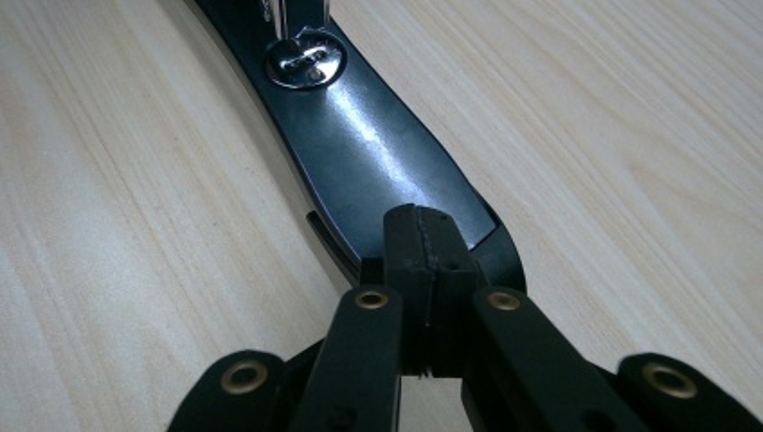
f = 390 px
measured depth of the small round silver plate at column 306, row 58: 134 millimeters
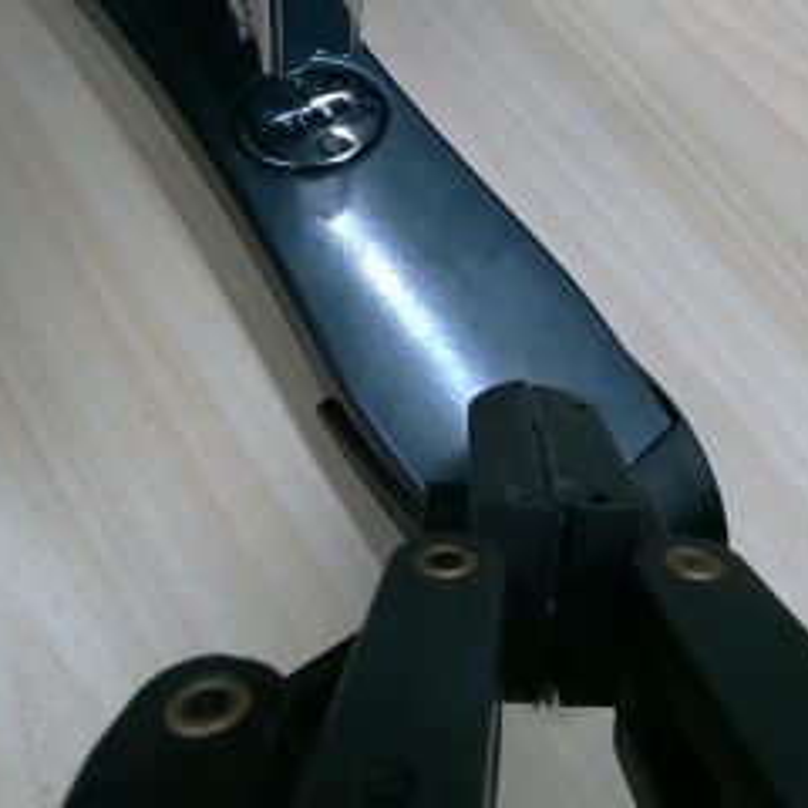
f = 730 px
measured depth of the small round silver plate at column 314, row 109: 134 millimeters
